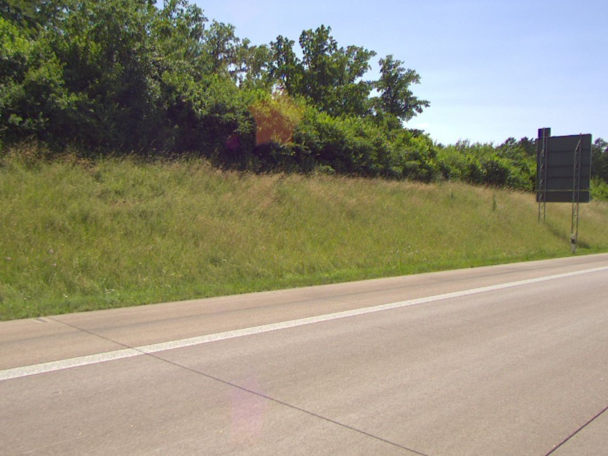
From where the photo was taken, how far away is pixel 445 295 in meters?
11.2

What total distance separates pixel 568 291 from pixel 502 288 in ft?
3.99

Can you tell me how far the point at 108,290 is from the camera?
32.3ft

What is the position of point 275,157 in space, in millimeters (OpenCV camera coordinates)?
(-1395, -3221, 25609)

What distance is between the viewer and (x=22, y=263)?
35.9 feet

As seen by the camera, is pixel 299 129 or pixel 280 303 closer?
pixel 280 303

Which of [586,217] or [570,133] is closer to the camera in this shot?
[570,133]

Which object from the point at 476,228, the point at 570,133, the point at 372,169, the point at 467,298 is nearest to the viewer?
the point at 467,298

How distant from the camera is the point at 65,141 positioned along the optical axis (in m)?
17.6

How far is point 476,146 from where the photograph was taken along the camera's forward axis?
50.8m

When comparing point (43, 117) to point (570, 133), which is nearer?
point (43, 117)

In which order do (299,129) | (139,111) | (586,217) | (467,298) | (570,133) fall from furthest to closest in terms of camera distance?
1. (586,217)
2. (570,133)
3. (299,129)
4. (139,111)
5. (467,298)

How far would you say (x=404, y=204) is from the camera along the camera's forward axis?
94.3ft

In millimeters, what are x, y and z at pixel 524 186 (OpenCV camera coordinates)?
(20211, -3682, 53304)

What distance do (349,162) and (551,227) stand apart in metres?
15.8

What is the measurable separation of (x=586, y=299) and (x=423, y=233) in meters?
14.1

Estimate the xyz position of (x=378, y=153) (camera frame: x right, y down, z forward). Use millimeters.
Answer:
(4494, -4463, 34103)

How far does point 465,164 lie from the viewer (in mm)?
43892

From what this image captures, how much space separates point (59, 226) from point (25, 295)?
2.90m

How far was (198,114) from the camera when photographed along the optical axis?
2262 cm

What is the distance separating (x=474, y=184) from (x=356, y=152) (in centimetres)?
1199

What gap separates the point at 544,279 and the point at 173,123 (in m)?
14.9

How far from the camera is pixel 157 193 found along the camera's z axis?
1787 cm
